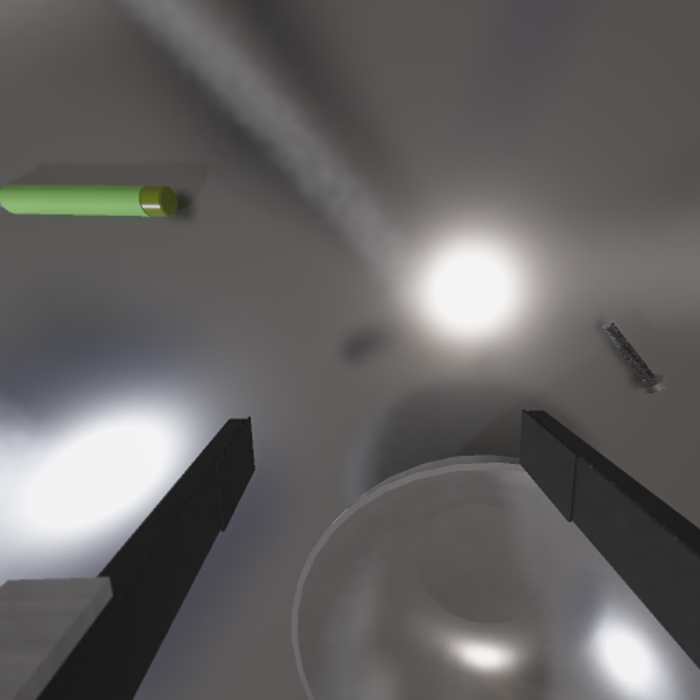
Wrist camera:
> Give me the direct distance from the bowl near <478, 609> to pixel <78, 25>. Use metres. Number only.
0.431
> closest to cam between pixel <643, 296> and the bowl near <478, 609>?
pixel <643, 296>
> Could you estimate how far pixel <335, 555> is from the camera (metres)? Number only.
0.214
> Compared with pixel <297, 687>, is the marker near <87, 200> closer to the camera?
yes
